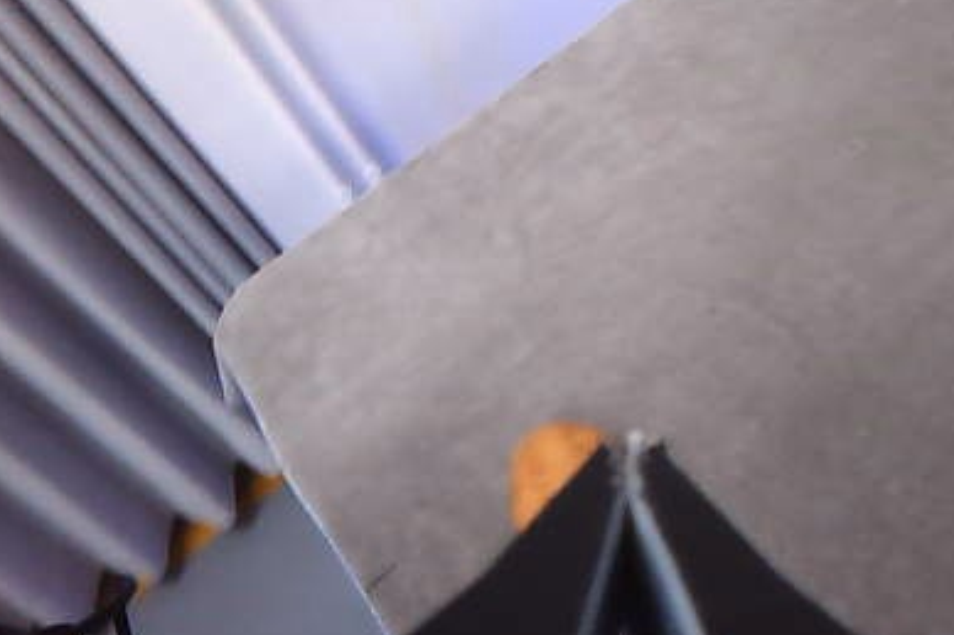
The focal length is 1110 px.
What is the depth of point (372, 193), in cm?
88.1
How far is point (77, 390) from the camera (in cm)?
145.7
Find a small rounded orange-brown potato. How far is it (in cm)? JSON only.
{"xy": [554, 449], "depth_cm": 58.1}
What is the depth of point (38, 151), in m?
1.294
